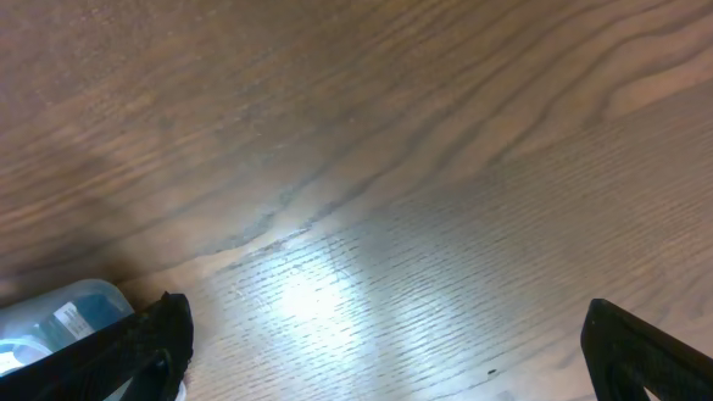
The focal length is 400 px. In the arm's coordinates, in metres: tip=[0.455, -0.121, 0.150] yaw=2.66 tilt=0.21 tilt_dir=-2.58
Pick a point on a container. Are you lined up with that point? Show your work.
Container: pixel (55, 317)
Where the gripper would land: (361, 178)
Offset right in the picture ≈ -0.166 m
Offset up in the picture ≈ -0.065 m
Picture right, in the arm's axes = (cos(yaw), sin(yaw)) = (cos(2.66), sin(2.66)) = (-0.886, 0.463)
Picture up, in the arm's axes = (-sin(yaw), cos(yaw)) = (-0.463, -0.886)
Move = offset right × picture right + offset up × picture up = -0.166 × (-0.886, 0.463) + (-0.065) × (-0.463, -0.886) = (0.177, -0.019) m
Goal = tip + move = (0.455, -0.121) + (0.177, -0.019) = (0.632, -0.140) m
Distance to move = √(0.177² + (-0.019)²) = 0.178 m
Lined up (within 0.02 m)? 0.178 ≥ 0.02, so no
